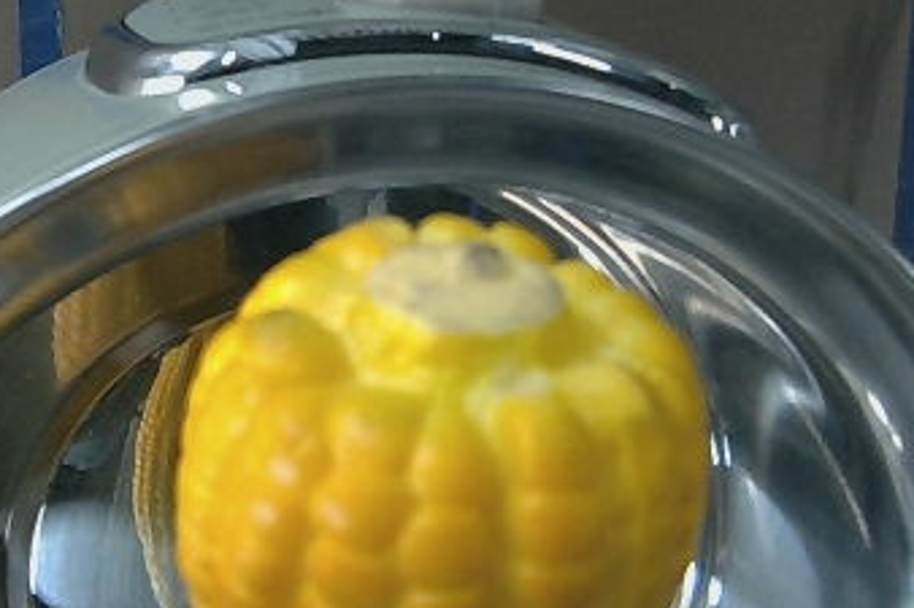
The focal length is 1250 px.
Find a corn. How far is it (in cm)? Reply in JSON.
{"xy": [439, 506], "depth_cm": 10.5}
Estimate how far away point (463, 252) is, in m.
0.121
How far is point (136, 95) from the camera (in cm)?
19.5
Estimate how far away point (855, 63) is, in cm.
34.6
